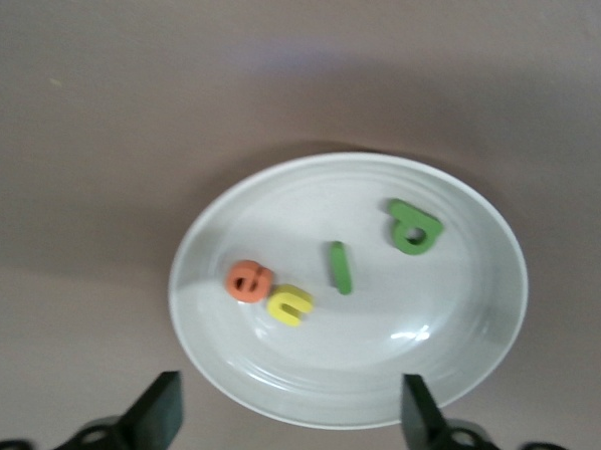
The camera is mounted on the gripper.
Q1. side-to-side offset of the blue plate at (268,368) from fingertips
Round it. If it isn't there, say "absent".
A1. absent

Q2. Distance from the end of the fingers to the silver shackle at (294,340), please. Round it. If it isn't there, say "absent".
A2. absent

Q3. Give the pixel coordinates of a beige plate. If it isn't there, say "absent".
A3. (459,343)

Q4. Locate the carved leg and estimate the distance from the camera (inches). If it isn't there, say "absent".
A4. absent

